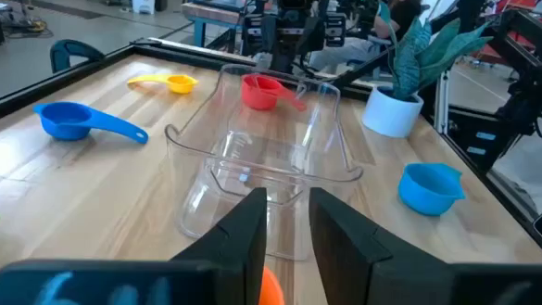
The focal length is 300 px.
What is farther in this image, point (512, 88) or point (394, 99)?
point (512, 88)

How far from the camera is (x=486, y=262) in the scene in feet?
1.113

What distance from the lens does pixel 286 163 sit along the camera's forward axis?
1.437 ft

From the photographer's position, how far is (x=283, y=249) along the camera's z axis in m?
0.302

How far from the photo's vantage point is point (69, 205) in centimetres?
29.7

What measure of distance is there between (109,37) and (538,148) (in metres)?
4.254

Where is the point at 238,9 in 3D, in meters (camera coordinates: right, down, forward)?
(-0.211, -0.924, 1.924)

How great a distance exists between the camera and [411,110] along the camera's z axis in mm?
575

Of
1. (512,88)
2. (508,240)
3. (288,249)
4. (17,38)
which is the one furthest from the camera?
(17,38)

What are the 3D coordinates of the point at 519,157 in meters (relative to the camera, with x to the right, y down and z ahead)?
(1.932, 0.036, 2.355)

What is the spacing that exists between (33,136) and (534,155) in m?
2.953

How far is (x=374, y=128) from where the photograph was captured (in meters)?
0.604

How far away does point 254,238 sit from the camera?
0.068 meters

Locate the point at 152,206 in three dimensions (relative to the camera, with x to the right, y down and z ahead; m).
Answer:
(-0.127, 0.057, 0.317)

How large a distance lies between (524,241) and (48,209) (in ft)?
1.810

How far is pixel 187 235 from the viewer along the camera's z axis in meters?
0.294

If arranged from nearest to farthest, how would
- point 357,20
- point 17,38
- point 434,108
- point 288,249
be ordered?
point 288,249 → point 434,108 → point 357,20 → point 17,38

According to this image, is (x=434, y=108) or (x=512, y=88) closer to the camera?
(x=434, y=108)

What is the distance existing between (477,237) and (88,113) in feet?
1.735

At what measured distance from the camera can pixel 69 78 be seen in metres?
0.523

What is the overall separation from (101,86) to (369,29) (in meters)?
1.974

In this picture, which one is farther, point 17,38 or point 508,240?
point 17,38

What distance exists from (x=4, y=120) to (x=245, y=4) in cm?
179.5
